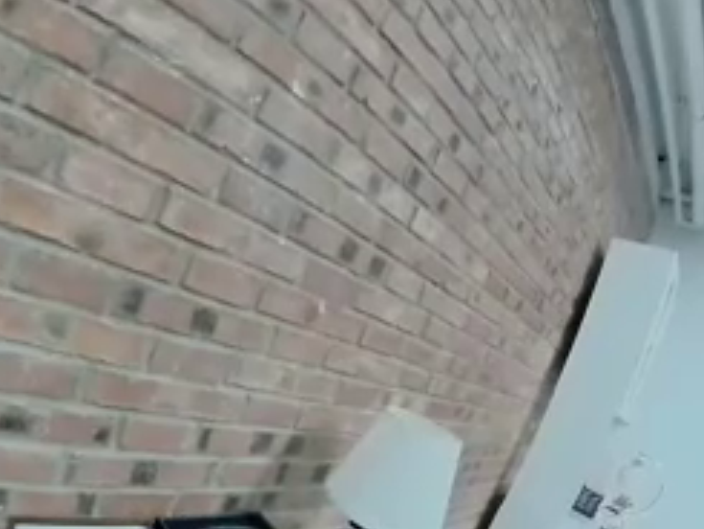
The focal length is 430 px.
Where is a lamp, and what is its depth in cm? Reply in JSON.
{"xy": [392, 484], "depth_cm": 65.7}
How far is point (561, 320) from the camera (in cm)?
160.3
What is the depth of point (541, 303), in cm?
140.4
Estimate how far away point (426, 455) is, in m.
0.683
